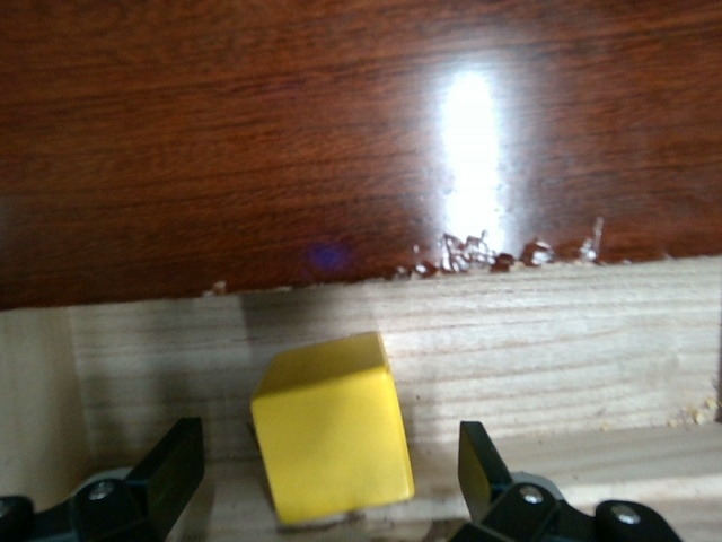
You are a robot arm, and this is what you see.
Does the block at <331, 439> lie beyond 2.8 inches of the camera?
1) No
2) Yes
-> 2)
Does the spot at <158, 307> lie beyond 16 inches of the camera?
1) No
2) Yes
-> 1)
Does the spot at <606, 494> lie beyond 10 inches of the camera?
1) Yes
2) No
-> 2)
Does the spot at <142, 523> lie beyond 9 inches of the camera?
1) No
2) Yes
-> 1)
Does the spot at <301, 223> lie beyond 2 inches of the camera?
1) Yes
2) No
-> 1)
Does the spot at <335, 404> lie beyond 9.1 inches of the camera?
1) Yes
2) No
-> 2)
